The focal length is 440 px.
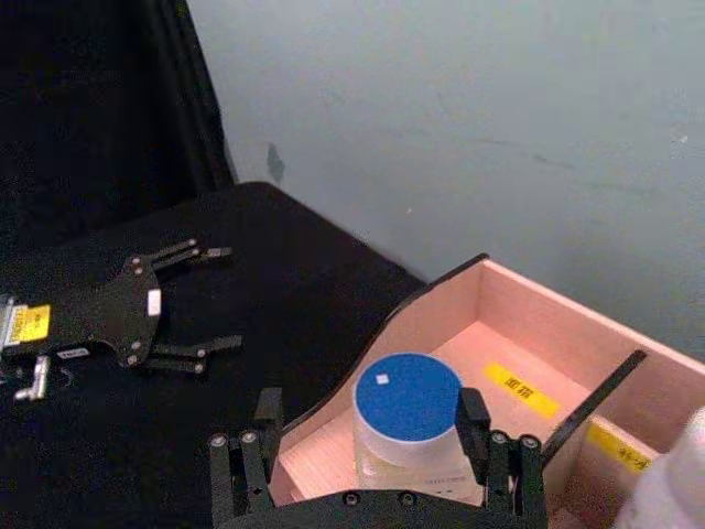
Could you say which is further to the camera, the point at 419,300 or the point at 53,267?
the point at 53,267

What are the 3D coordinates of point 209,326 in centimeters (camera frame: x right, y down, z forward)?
(-15.5, 6.9, 48.0)

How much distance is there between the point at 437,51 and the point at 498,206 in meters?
0.141

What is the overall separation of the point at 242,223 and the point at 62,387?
0.334m

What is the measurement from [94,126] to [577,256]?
0.779 m

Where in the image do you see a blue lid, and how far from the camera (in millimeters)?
(405, 397), 206 millimeters

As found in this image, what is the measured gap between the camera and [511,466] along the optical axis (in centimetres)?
13.1

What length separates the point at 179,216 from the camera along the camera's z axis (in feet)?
2.369

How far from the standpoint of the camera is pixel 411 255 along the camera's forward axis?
20.37 inches

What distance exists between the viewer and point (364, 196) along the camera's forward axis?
551 millimetres

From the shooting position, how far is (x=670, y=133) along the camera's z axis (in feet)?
0.814

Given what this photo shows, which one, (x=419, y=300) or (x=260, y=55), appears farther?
(x=260, y=55)

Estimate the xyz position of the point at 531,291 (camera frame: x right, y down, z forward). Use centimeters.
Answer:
(11.3, 1.7, 26.9)

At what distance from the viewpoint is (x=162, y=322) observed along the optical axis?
0.296 metres

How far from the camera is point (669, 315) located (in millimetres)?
293

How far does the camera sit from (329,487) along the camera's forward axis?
231 mm

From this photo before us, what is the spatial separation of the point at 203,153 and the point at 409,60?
1.952ft

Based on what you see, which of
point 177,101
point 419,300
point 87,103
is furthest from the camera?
point 177,101
